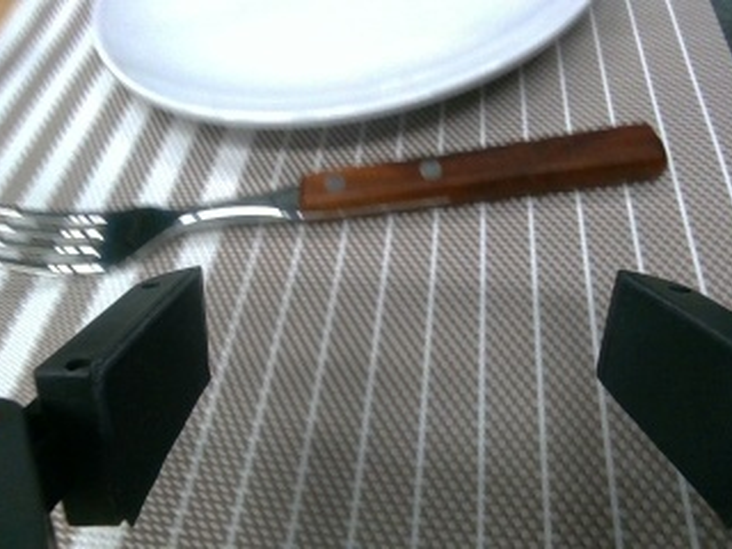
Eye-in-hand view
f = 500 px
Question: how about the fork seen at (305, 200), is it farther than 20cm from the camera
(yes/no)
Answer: No

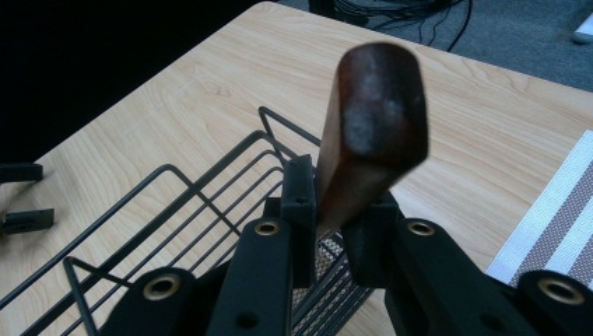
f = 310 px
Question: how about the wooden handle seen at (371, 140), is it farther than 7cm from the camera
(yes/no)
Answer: No

